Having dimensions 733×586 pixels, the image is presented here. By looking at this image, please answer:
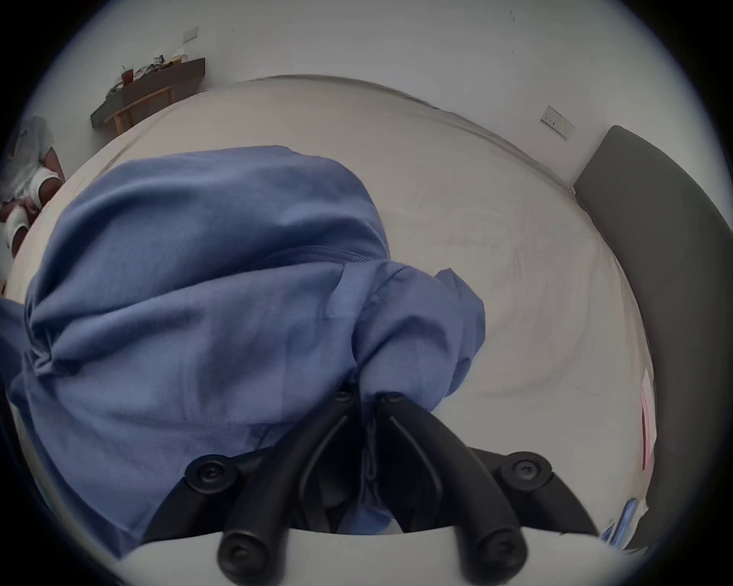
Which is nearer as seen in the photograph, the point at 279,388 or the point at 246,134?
the point at 279,388

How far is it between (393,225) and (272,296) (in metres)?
0.12

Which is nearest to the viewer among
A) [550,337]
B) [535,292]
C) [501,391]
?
[501,391]

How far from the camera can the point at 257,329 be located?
81 millimetres

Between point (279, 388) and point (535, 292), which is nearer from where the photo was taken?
point (279, 388)

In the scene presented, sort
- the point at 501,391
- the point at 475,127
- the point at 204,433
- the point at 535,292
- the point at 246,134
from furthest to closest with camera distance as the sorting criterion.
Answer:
the point at 475,127
the point at 246,134
the point at 535,292
the point at 501,391
the point at 204,433

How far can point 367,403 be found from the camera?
3.48 inches

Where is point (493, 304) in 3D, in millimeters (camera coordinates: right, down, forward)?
(98, 8, 148)

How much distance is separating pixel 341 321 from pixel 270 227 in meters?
0.05

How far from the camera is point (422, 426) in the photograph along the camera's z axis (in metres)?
0.07

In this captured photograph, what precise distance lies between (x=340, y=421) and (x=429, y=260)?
0.410 feet

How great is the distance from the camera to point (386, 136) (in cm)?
28.8

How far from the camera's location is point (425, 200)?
0.661 ft

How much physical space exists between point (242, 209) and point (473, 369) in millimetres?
152

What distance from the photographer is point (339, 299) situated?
97 mm

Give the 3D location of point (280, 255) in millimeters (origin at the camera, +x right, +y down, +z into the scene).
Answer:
(-41, -19, 98)

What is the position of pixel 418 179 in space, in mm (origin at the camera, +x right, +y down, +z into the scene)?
(60, -130, 222)

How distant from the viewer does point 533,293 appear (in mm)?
167

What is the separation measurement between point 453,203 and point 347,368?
0.672 ft

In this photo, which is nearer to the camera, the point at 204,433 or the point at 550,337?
the point at 204,433

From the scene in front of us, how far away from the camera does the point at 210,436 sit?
0.07 metres

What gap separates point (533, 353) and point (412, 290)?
0.12 metres

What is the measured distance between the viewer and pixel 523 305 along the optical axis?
156mm
